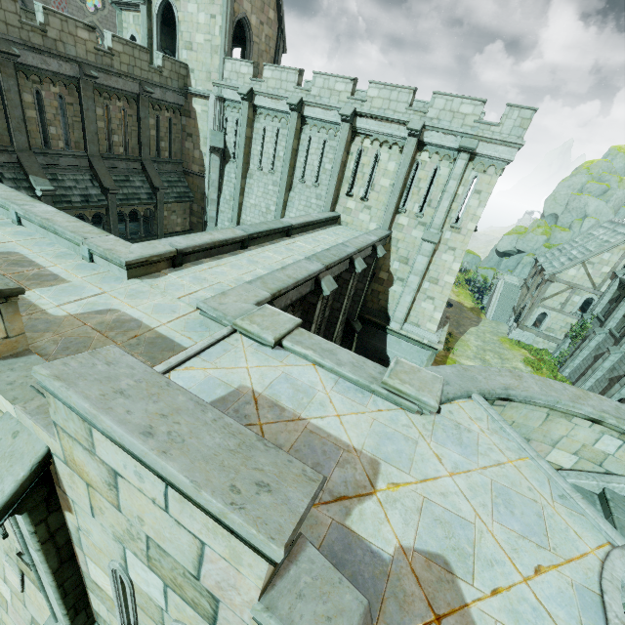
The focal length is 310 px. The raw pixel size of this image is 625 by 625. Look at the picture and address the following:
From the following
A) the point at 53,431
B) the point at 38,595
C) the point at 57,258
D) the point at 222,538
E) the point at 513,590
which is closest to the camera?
the point at 222,538

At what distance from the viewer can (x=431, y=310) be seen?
1802cm

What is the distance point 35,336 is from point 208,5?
22.0 metres

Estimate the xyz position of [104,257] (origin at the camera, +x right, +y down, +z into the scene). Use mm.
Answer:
(-5209, -1385, 7844)

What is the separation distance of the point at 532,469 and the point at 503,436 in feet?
2.01

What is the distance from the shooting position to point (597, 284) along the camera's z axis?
94.7 ft

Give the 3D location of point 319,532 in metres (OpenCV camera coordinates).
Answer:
(0.08, 2.38, 3.37)

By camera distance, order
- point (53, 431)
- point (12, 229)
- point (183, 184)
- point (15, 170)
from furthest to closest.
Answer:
point (183, 184) → point (15, 170) → point (12, 229) → point (53, 431)

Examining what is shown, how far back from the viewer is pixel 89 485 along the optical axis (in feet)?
9.70

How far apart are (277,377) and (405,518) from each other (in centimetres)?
272

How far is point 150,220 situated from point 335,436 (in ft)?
71.0

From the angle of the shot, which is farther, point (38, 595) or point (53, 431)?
point (38, 595)

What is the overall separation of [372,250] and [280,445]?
12912mm

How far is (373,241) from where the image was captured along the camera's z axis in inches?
578

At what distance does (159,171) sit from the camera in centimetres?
2106

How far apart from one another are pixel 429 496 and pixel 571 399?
4.66 metres

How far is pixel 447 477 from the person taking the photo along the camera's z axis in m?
4.35

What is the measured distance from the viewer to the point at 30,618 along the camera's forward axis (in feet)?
22.4

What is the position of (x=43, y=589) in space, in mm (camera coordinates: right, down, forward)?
(-3978, 4094, 4621)

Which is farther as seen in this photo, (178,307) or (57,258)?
(57,258)

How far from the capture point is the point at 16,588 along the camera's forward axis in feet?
22.4

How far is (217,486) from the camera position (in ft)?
6.58

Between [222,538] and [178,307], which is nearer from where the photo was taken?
[222,538]
